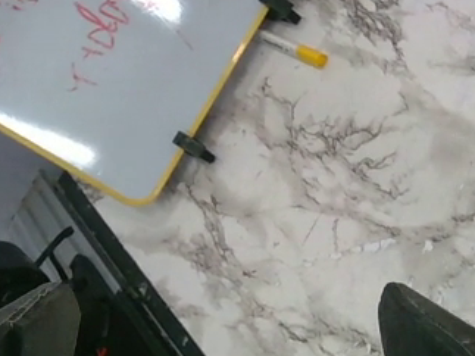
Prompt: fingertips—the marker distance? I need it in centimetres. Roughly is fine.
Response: 39 cm.

